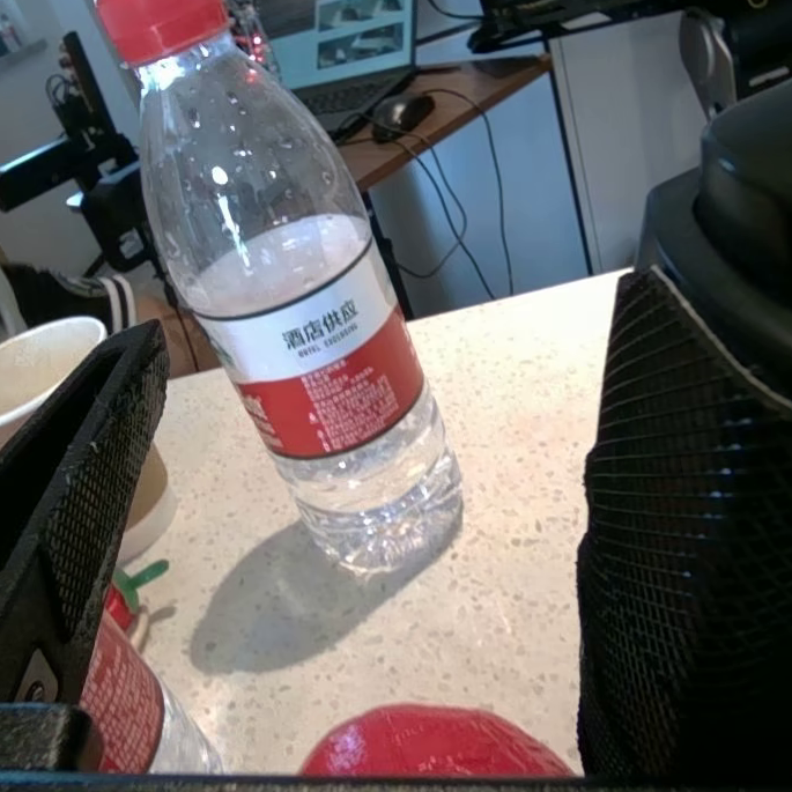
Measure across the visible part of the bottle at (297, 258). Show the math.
Actual span ≈ 6.1 cm
Edges: (187, 305), (369, 228)
Apparent span = √((369 - 187)² + (305 - 228)²) = 198 px
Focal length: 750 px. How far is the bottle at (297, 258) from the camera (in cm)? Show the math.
Depth = focal length × actual span / apparent span = 750 × 6.1 / 198 = 23.1 cm
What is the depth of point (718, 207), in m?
0.062
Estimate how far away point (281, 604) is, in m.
0.289
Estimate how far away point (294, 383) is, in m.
0.235
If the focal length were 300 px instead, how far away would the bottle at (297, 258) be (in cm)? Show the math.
Depth = focal length × actual span / apparent span = 300 × 6.1 / 198 = 9.2 cm
